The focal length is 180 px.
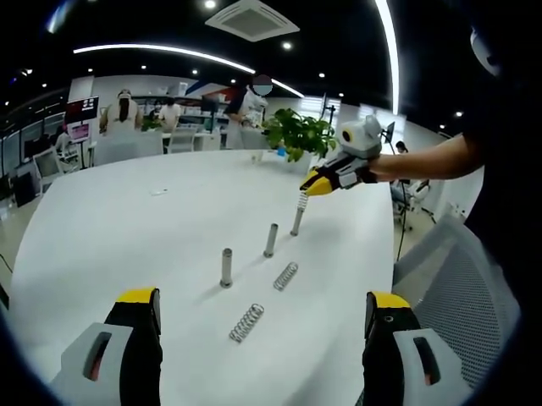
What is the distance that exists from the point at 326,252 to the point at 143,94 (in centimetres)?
554.1

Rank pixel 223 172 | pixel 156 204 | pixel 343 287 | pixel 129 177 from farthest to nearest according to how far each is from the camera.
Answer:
pixel 223 172
pixel 129 177
pixel 156 204
pixel 343 287

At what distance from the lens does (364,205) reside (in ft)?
2.033

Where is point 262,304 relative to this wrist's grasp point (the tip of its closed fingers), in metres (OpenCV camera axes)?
(-0.010, 0.059, 0.086)

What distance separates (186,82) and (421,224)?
23.617 ft

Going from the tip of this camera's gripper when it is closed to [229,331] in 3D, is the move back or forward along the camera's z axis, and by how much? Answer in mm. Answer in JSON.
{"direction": "forward", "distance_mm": 44}

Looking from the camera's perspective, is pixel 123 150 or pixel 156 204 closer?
pixel 156 204

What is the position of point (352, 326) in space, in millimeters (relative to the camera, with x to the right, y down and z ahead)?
(108, 150, 175)

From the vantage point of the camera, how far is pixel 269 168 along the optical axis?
89.8 cm

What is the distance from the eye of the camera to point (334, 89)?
3.923 m

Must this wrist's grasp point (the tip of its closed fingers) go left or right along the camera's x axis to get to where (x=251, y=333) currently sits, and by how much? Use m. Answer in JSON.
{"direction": "left", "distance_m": 0.021}

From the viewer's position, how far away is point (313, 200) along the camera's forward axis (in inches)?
22.54

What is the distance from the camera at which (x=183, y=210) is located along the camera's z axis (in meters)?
0.379

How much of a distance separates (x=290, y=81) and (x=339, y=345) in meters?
5.710

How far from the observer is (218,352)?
13.2cm

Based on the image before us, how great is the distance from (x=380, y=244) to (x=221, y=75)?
5967 mm

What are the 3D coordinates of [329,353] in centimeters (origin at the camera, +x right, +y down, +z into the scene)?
(6.7, 15.8, 14.1)

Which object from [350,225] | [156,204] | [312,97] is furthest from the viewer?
[312,97]

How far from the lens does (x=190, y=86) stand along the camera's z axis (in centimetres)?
398.3

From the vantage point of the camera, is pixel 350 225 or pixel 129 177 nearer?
pixel 350 225

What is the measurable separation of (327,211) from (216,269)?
0.376 meters

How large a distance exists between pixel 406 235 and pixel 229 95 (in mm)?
6013

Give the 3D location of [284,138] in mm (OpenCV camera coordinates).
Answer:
(86, -358, 845)

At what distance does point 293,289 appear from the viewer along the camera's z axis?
0.755 ft

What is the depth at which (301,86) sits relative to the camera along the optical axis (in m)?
4.326

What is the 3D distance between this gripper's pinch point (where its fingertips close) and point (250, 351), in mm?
91

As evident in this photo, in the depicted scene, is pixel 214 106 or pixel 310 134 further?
pixel 214 106
